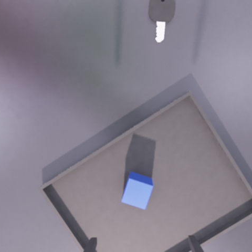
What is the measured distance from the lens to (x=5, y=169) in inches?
9.71

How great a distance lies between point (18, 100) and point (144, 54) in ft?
0.47

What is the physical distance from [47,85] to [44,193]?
0.11 metres

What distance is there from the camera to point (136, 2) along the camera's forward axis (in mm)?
225

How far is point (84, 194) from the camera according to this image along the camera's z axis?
0.785ft

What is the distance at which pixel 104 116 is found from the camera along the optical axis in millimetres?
235

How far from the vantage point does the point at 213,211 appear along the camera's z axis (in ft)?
0.76

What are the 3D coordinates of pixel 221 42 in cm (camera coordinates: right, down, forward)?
(10.0, -8.7, 22.2)

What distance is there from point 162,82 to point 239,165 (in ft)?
0.40

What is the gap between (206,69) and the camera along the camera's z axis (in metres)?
0.23

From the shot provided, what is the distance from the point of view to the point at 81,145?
0.24 metres

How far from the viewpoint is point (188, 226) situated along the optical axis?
234 mm

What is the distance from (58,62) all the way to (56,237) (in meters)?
0.19

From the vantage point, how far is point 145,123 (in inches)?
8.72

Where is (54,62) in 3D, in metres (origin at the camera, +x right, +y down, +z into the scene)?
(-0.075, -0.067, 0.235)

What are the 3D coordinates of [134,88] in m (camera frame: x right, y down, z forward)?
(0.009, -0.041, 0.231)

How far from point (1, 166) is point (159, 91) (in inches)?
7.47
